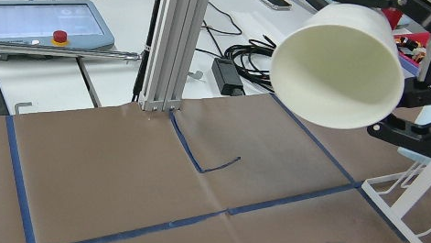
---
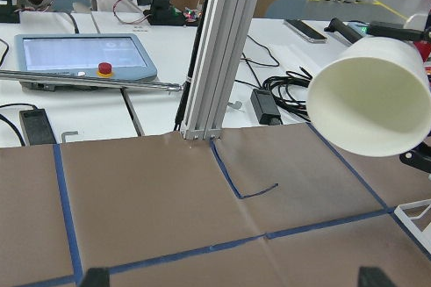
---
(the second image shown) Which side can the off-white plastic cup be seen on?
Right
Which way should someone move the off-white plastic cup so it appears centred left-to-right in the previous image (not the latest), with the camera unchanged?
Left
